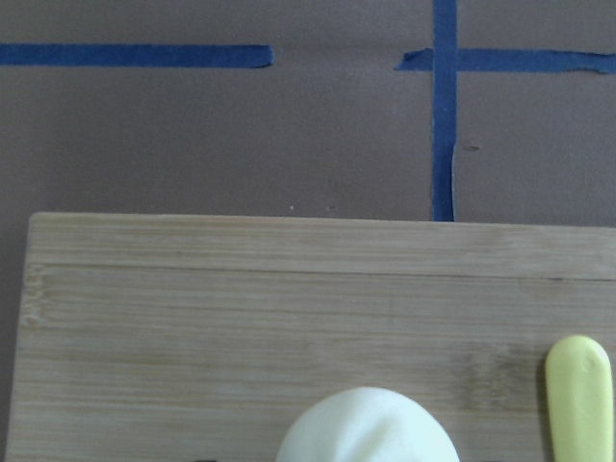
Q: Please tell me the depth of the spot at pixel (504, 232) as seen from the camera.
A: approx. 6.3 inches
Q: Give me the range from the camera to the spot at pixel (274, 40).
A: approx. 7.4 inches
Q: How far away from the viewer does the spot at pixel (539, 199) sit?
A: approx. 7.0 inches
Q: Which is the more distant of the spot at pixel (199, 141) and the spot at pixel (177, 394)?
A: the spot at pixel (199, 141)
Q: What's the distance to the spot at pixel (410, 248) from the camera position?
A: approx. 6.3 inches
Q: Determine whether the spot at pixel (524, 86) is located at a distance greater than 17 inches from the camera. Write 1 for yes and 0 for no.
A: 0
